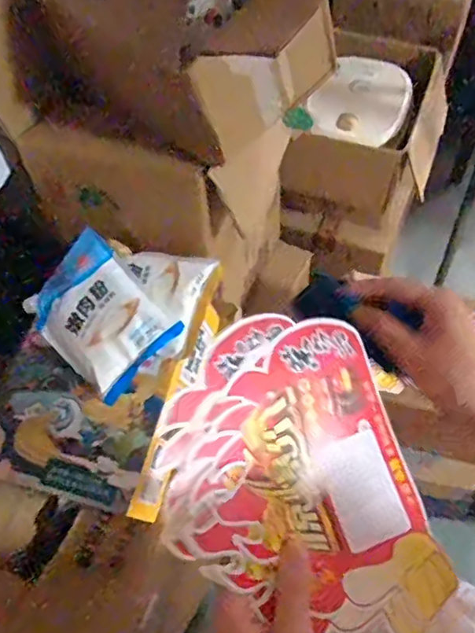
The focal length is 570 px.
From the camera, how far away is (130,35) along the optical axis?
2.417ft

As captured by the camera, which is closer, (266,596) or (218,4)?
(266,596)

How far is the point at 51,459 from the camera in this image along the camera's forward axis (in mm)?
746

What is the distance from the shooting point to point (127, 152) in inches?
32.38

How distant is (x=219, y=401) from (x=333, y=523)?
0.104 meters

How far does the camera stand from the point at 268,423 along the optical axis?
34.3 centimetres

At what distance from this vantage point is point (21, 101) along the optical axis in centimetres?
77.6

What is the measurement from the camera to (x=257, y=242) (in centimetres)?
129.1

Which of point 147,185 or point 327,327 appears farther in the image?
point 147,185

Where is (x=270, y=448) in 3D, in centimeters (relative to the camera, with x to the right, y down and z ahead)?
(2.0, 7.9, 33.9)

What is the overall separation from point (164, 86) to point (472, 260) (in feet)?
4.533

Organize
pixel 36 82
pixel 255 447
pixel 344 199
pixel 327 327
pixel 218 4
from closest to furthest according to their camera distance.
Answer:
pixel 255 447 → pixel 327 327 → pixel 218 4 → pixel 36 82 → pixel 344 199

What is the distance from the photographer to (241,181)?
1.220m

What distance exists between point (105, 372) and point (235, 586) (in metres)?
0.500

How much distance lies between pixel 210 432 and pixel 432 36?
48.94 inches

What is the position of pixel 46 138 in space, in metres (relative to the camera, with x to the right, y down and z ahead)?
(-0.258, -0.239, 0.803)

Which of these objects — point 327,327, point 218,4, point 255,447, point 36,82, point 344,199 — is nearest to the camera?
point 255,447

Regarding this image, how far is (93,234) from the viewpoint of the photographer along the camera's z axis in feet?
2.663

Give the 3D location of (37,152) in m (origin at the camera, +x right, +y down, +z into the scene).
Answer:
(-0.271, -0.220, 0.808)

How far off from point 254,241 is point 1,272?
601 mm

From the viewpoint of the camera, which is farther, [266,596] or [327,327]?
[327,327]

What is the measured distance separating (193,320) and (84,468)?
239mm

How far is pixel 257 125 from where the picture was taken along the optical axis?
1193 mm
